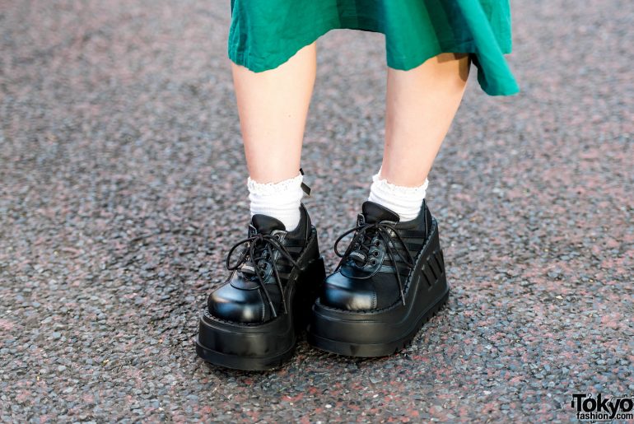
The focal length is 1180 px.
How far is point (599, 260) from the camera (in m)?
1.838
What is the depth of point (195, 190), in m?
2.118
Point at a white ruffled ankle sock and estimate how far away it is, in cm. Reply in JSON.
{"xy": [398, 197], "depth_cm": 162.6}
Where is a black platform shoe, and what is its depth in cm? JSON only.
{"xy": [263, 296], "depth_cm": 156.8}
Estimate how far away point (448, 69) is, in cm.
154.3
